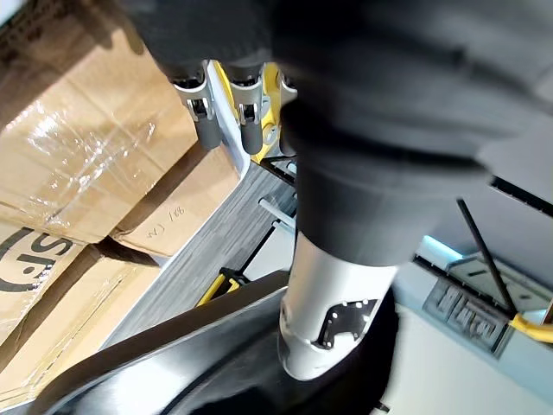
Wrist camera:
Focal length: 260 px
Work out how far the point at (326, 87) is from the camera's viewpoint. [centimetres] 5.4 centimetres
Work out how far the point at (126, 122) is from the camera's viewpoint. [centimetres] 25.5 centimetres
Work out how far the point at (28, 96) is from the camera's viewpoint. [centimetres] 19.6 centimetres
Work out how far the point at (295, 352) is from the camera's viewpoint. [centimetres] 9.6 centimetres
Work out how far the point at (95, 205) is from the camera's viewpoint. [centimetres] 28.8 centimetres
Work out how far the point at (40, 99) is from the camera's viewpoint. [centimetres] 19.5 centimetres
